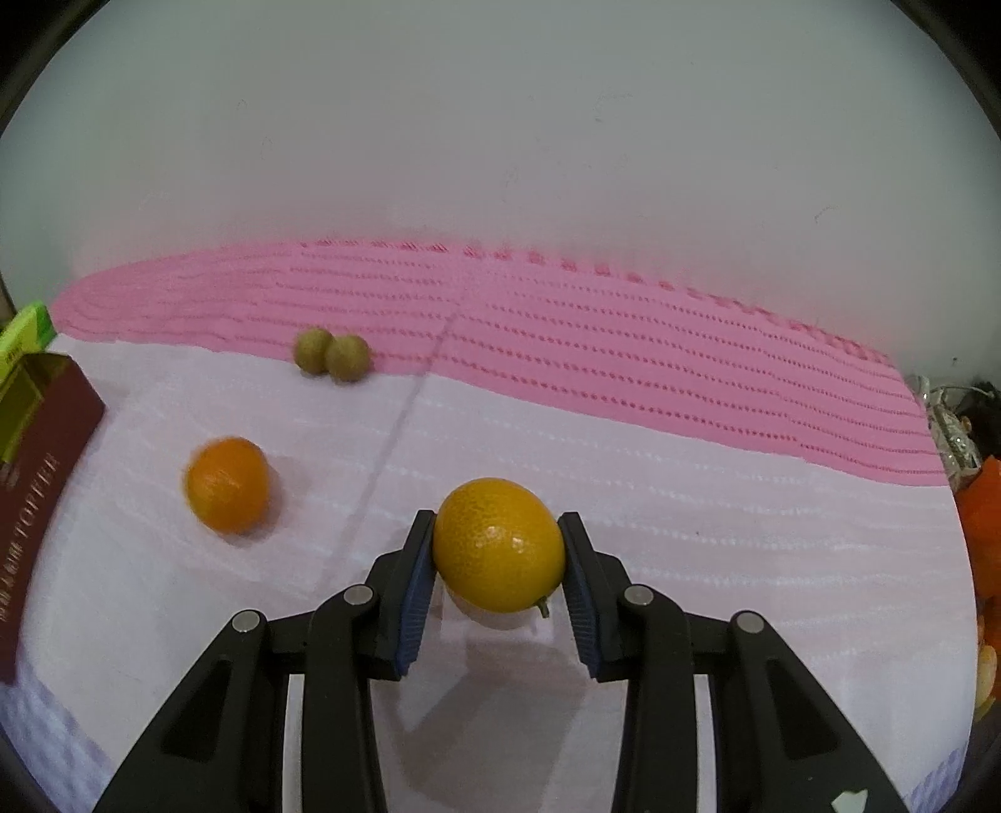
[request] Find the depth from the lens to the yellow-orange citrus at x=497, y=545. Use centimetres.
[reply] 9.5 cm
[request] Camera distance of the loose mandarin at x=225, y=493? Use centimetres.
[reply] 11.2 cm
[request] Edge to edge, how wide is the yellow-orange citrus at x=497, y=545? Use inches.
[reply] 1.4 in
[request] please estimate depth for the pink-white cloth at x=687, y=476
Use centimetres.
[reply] 16.7 cm
